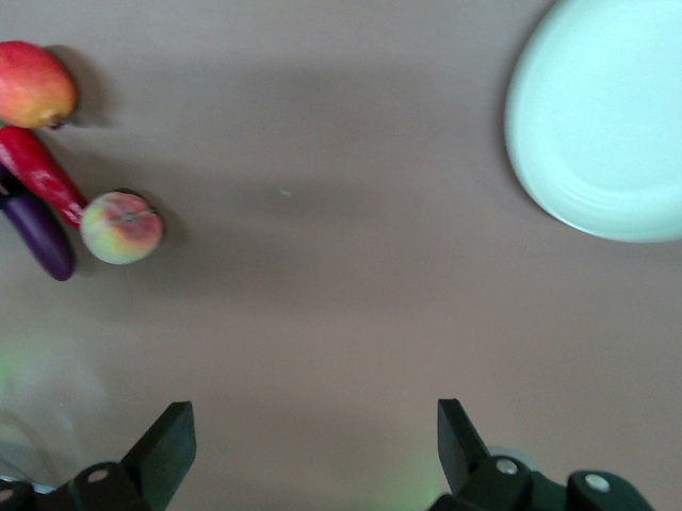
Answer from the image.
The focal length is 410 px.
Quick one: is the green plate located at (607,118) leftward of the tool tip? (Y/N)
N
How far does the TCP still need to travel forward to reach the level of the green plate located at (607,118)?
Looking down the gripper's axis, the fingertips are behind the green plate located at (607,118) by 192 millimetres.
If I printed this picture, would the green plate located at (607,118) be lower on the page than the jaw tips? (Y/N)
N.
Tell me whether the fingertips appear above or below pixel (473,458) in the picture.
The fingertips appear above pixel (473,458) in the picture.
